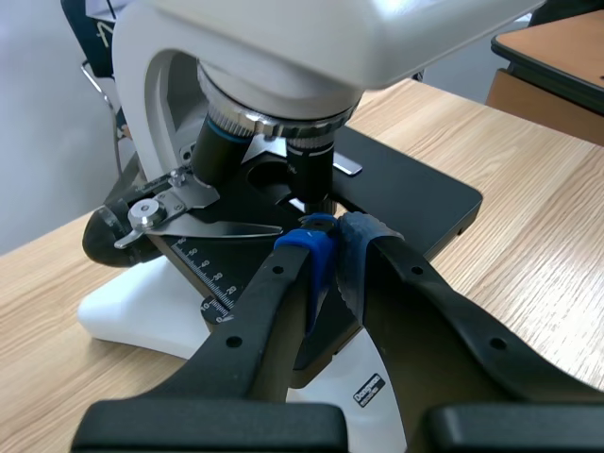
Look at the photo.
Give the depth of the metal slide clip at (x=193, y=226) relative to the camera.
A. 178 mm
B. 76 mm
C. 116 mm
A. 178 mm
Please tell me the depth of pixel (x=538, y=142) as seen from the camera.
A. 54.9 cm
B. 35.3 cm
A. 54.9 cm
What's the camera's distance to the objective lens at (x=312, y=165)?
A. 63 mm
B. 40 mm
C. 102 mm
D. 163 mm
D. 163 mm
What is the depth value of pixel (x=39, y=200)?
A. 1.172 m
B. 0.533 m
A. 1.172 m
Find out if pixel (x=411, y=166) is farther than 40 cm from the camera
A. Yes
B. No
B. No
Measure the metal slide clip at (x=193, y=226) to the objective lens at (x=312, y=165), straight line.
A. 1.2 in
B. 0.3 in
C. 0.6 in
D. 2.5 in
D. 2.5 in
